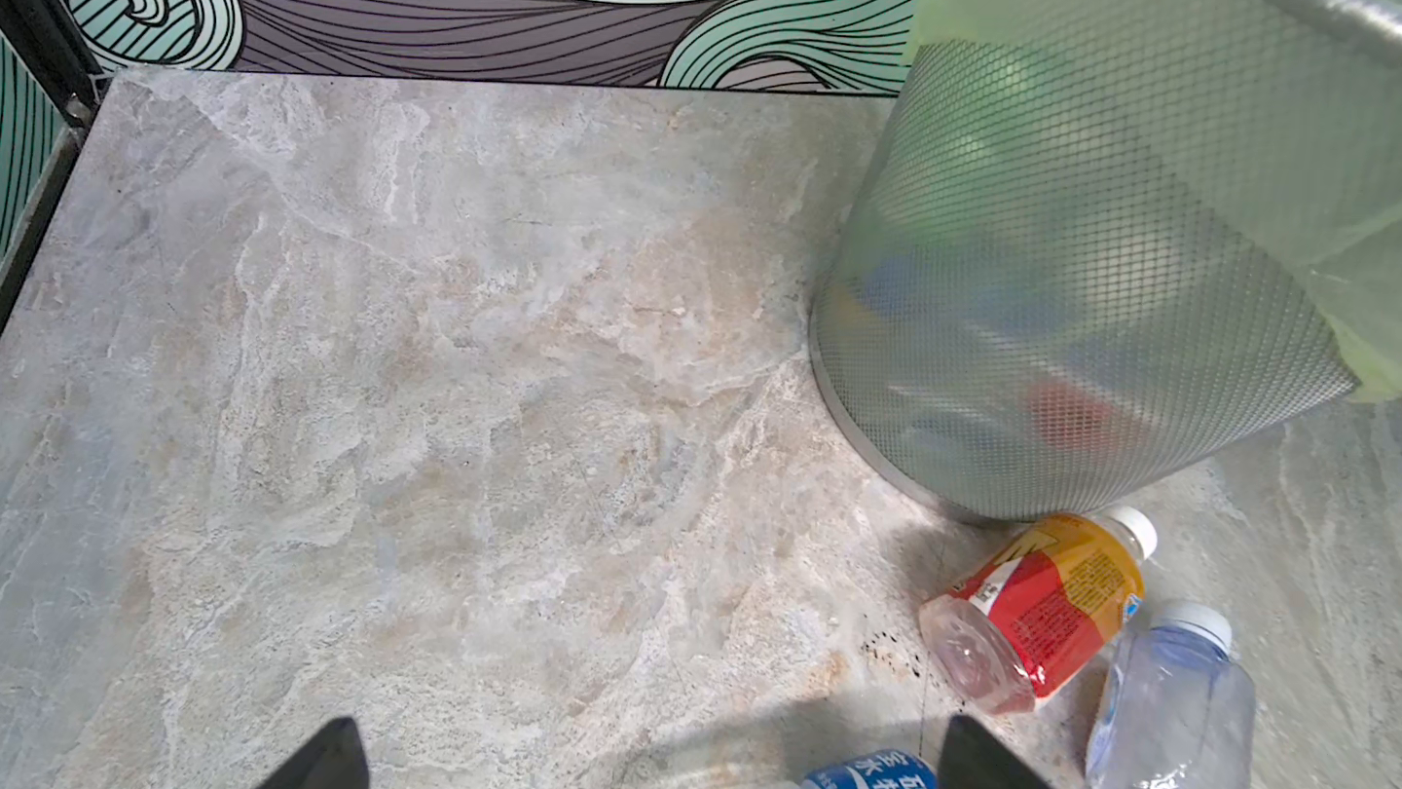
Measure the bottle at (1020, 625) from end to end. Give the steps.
Real size ≈ 13.9 cm
Edges: (949, 678), (1154, 527)
Size in pixels = √((1154 − 949)² + (678 − 527)²) = 255 px
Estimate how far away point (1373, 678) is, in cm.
36.6
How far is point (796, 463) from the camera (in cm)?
38.2
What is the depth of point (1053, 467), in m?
0.311
